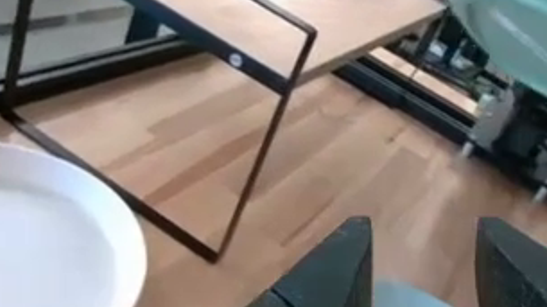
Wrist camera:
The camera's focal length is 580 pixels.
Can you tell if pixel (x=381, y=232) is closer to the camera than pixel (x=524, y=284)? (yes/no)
No.

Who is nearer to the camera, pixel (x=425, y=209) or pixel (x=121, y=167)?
pixel (x=121, y=167)

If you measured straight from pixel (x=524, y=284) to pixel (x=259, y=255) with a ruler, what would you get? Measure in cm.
37

